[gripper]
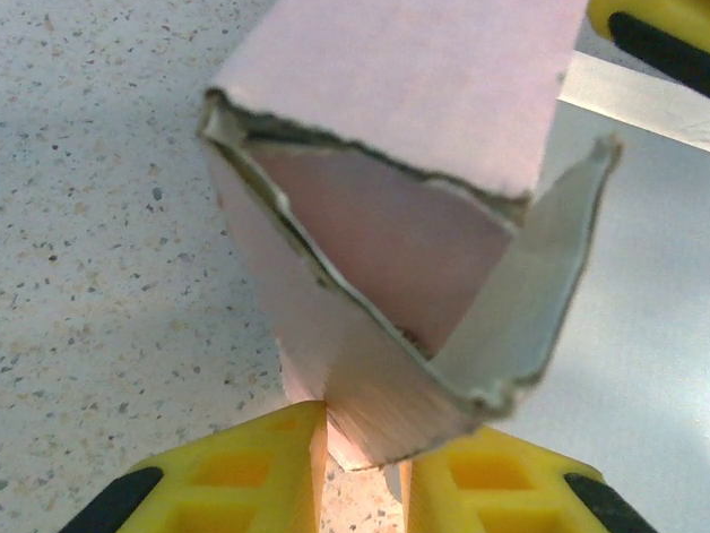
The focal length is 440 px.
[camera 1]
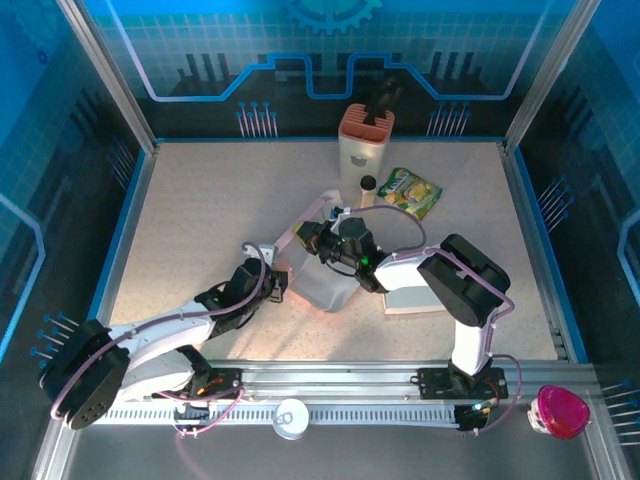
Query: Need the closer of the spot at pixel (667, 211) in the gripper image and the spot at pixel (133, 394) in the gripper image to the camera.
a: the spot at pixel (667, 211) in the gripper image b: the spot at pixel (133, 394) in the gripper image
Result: b: the spot at pixel (133, 394) in the gripper image
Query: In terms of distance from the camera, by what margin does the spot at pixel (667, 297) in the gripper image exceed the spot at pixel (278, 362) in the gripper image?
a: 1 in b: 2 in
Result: b: 2 in
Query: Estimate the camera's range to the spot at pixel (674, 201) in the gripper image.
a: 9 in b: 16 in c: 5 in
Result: a: 9 in
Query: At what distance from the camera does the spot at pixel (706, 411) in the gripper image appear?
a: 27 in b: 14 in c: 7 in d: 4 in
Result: c: 7 in
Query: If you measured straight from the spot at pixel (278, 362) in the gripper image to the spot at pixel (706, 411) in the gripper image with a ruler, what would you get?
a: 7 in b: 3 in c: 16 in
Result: a: 7 in
